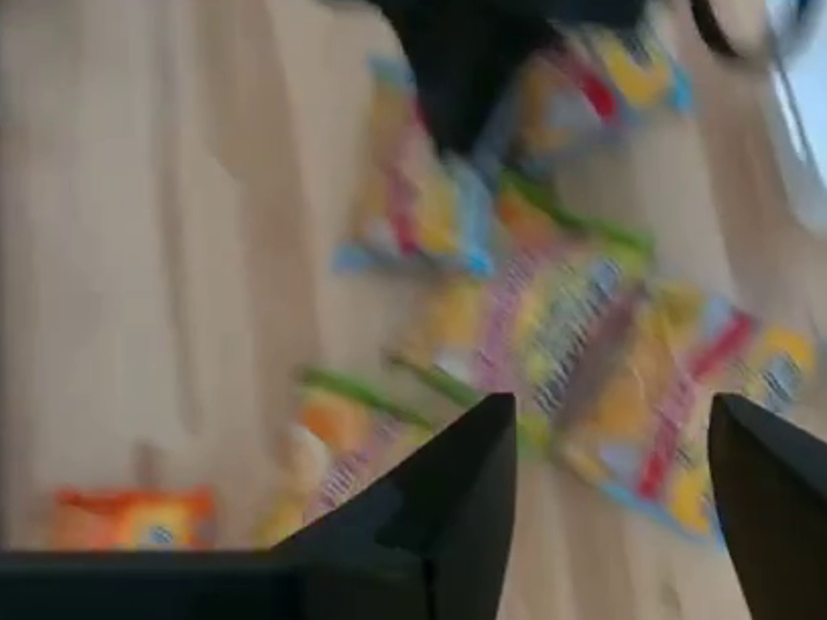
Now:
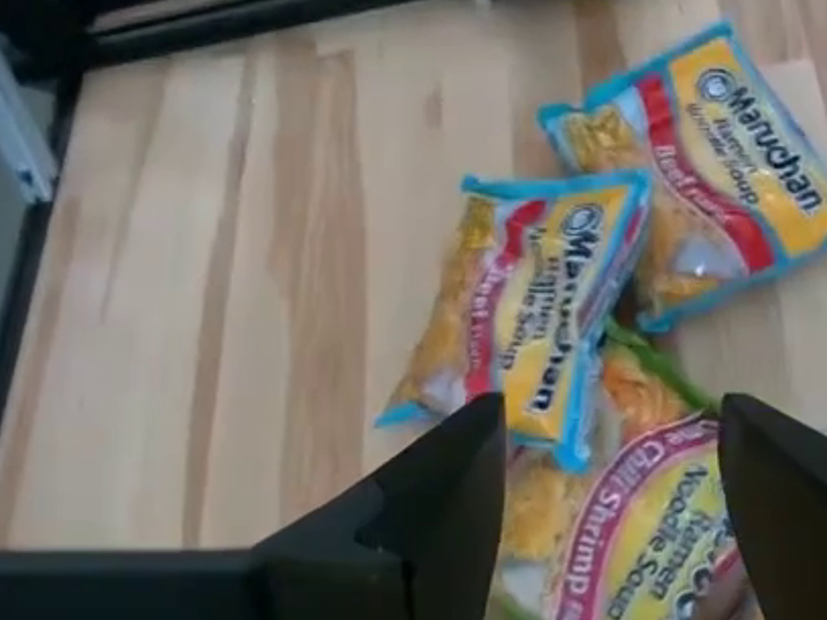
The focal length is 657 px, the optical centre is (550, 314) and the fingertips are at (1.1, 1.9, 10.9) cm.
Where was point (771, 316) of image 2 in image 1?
[622, 158]
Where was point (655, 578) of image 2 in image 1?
[545, 346]
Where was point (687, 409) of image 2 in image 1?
[560, 227]
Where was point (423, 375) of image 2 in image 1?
[360, 224]
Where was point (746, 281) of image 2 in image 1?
[601, 132]
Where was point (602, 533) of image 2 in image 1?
[504, 318]
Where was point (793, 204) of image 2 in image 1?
[631, 66]
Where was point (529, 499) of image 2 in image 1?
[446, 302]
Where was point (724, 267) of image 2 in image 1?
[582, 121]
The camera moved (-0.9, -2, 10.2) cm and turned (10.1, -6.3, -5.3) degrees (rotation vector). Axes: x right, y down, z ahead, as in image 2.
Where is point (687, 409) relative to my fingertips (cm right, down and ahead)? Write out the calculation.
In image 1: (560, 227)
Lens distortion: small
Corrected for the turn = (560, 227) rotated by (-10.1, 6.3, 5.3) degrees = (635, 348)
Shift in y = 348 - 409 = -61 px
Pixels from centre = 348 - 314 = 34 px
Depth = (focal length * move down - pixels from centre * move ahead) / shift = (657 * (-2) - 34 * 10.2) / (-61) = (-1314 - 346.8) / (-61) = -1660.8 / (-61) = 27.2 cm
Right of the camera = (x - centre x) * depth / focal length = (687 - 550) * 27.2 / 657 = 5.7 cm
Down from the camera = (y - centre y) * depth / focal length = (409 - 314) * 27.2 / 657 = 3.9 cm
From the fingertips = (right, down, depth) - fingertips = (5.7, 3.9, 27.2) - (1.1, 1.9, 10.9) = (4.6, 2.0, 16.3) cm
Between the fingers? no
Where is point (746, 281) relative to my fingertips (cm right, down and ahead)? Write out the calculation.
In image 1: (601, 132)
Lens distortion: small
Corrected for the turn = (601, 132) rotated by (-10.1, 6.3, 5.3) degrees = (683, 259)
Shift in x = 683 - 746 = -63 px
Pixels from centre = 683 - 550 = 133 px
Depth = (focal length * move right - pixels from centre * move ahead) / shift = (657 * (-0.9) - 133 * 10.2) / (-63) = (-591.3 - 1356.6) / (-63) = -1947.9 / (-63) = 30.9 cm
Right of the camera = (x - centre x) * depth / focal length = (746 - 550) * 30.9 / 657 = 9.2 cm
Down from the camera = (y - centre y) * depth / focal length = (281 - 314) * 30.9 / 657 = -1.6 cm
From the fingertips = (right, down, depth) - fingertips = (9.2, -1.6, 30.9) - (1.1, 1.9, 10.9) = (8.1, -3.5, 20.0) cm
Between the fingers? no
